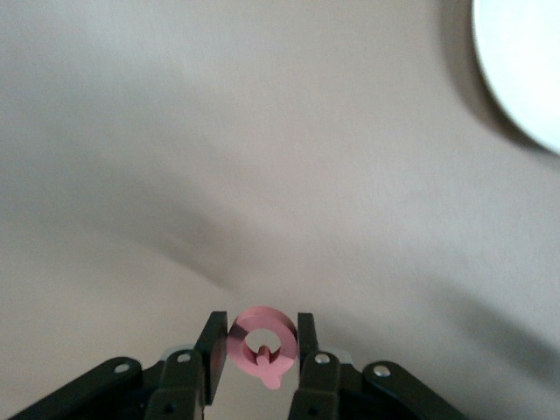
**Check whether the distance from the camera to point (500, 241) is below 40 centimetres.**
Yes.

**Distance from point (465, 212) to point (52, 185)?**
29.6 centimetres or so.

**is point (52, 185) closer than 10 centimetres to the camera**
No.

